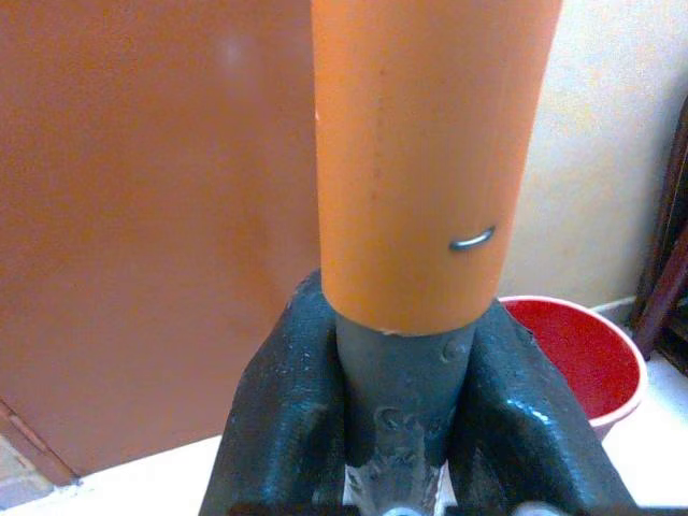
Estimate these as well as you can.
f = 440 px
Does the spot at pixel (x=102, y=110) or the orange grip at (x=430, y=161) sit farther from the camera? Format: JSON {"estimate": "spot at pixel (x=102, y=110)"}
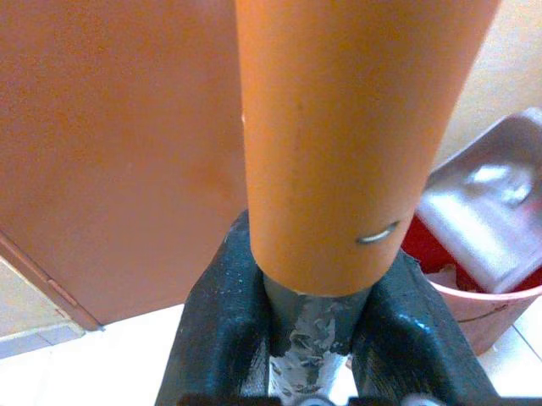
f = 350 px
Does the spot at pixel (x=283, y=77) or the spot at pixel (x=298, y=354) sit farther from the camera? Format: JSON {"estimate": "spot at pixel (x=298, y=354)"}
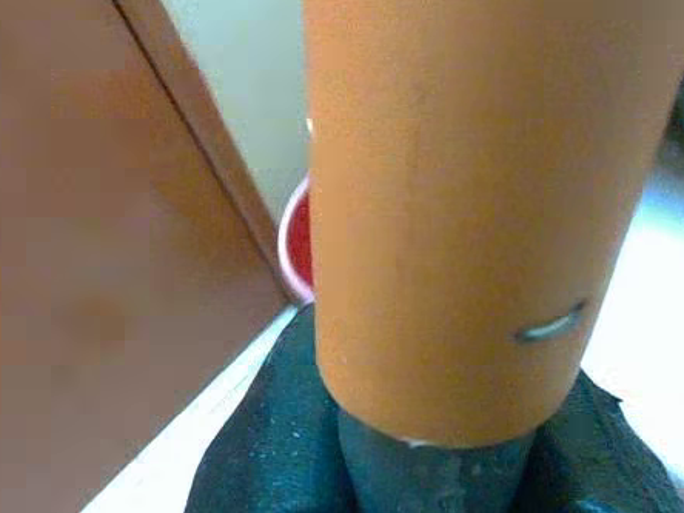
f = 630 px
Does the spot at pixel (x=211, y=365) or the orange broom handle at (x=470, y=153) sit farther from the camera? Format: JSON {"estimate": "spot at pixel (x=211, y=365)"}
